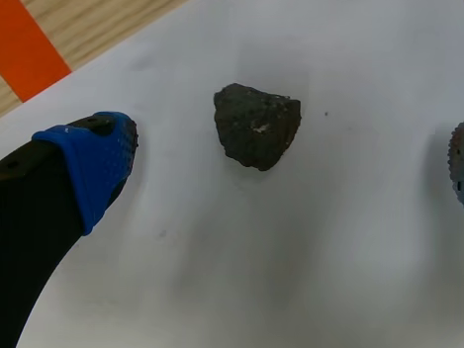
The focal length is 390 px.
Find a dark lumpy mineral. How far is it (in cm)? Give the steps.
Position in the image: (257, 123)
Endpoints: (242, 164), (261, 92)
Size in pixels = sqrt((261 - 242)^2 + (164 - 92)^2) = 74 px
Physical size ≈ 2.2 cm
Distance from the camera = focal length * physical size / size in pixels = 390 * 2.2 / 74 = 11.6 cm
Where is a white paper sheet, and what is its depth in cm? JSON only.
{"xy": [345, 251], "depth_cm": 14.5}
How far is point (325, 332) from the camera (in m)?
0.158
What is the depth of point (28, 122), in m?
0.125
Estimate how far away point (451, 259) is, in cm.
14.7
